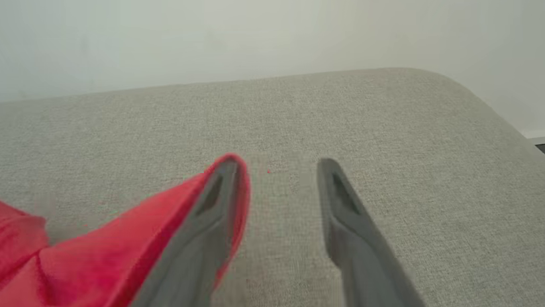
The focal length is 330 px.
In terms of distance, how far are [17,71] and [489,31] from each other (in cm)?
75.2

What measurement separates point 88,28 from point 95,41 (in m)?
0.019

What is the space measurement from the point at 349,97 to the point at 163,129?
0.191m

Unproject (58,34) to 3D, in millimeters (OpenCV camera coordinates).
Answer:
(-304, -169, 478)

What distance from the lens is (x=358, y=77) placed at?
0.392 metres

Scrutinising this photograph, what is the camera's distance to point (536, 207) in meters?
0.219

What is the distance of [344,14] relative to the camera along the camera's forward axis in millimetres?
497

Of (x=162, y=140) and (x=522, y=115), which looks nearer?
(x=162, y=140)

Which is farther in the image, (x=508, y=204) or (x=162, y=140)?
(x=162, y=140)

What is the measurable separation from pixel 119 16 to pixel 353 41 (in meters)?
0.350

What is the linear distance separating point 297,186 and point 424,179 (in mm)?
96

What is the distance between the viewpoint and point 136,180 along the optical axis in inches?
9.91

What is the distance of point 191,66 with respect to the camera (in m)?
0.524

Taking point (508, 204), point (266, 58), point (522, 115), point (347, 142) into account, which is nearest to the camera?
point (508, 204)

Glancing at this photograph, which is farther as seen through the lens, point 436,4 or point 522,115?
point 522,115

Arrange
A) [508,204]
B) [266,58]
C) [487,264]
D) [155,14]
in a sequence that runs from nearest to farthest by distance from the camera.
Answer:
[487,264]
[508,204]
[155,14]
[266,58]

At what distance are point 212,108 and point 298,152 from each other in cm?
11.5

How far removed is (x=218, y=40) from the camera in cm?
50.3

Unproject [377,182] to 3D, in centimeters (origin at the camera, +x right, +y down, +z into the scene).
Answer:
(7.8, 2.2, 23.9)

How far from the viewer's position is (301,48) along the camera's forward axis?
1.715ft

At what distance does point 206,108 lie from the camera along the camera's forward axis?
13.25 inches

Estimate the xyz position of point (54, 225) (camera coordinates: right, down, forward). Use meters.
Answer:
(-0.145, 0.048, 0.221)

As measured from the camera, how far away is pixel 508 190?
231mm
